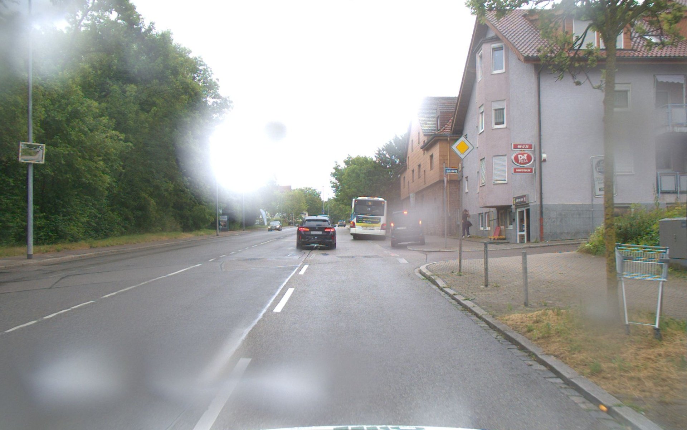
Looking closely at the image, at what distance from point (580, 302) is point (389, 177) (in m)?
55.9

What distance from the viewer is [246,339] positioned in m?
7.05

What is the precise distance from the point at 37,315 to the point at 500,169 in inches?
998

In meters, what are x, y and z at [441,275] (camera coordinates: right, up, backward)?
(2.20, -1.45, -13.86)

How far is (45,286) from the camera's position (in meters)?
12.7

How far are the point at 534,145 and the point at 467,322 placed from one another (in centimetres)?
2001

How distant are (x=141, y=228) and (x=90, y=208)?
37.4 ft

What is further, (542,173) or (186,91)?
(186,91)

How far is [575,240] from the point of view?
25402 millimetres

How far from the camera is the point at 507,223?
31069mm

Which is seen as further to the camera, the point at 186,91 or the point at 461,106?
the point at 186,91

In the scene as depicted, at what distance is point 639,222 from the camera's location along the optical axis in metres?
16.4

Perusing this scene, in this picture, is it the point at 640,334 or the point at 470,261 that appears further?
the point at 470,261

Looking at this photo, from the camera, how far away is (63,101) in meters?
29.1

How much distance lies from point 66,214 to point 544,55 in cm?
2829

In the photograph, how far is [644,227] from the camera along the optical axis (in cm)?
1624

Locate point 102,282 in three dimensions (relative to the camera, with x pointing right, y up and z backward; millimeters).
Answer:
(-5645, -1544, -13241)

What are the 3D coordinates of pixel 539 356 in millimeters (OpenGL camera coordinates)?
(2094, -1517, -6365)

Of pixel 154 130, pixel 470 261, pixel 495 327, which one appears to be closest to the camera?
pixel 495 327

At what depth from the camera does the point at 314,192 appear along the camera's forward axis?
87.0ft

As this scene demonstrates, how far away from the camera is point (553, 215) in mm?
25801

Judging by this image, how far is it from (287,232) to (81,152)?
14235mm

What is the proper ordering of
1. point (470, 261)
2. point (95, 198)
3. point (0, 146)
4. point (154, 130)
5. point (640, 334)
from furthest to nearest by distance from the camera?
1. point (154, 130)
2. point (95, 198)
3. point (0, 146)
4. point (470, 261)
5. point (640, 334)
